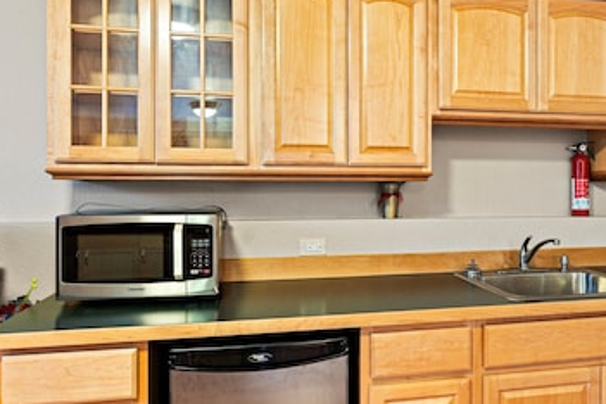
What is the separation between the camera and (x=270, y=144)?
2.19 metres

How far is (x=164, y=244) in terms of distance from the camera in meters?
2.06

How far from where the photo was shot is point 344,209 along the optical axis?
257 cm

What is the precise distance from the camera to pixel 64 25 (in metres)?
2.10

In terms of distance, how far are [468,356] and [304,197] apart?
1022mm

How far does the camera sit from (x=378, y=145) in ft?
7.36

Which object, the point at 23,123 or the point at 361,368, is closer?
the point at 361,368

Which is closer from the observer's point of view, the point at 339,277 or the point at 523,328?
the point at 523,328

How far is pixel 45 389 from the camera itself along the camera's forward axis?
1743 mm

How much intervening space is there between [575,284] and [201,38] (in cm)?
190

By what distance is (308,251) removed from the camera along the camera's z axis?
248 centimetres

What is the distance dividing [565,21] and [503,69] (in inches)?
14.1

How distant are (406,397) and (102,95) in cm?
149

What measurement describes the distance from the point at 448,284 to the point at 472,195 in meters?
0.58

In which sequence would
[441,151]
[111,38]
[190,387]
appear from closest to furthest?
[190,387] → [111,38] → [441,151]

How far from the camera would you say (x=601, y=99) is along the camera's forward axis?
7.70 feet

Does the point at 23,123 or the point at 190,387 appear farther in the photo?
the point at 23,123

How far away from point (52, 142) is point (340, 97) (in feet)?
3.39

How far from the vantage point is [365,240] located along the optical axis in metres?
2.50

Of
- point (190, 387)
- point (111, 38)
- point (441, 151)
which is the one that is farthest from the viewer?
point (441, 151)

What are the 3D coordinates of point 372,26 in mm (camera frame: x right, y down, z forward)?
(276, -690, 2210)

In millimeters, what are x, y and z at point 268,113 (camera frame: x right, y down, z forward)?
(-122, -337, 2183)

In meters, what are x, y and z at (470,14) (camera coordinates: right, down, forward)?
(0.69, -0.77, 2.26)
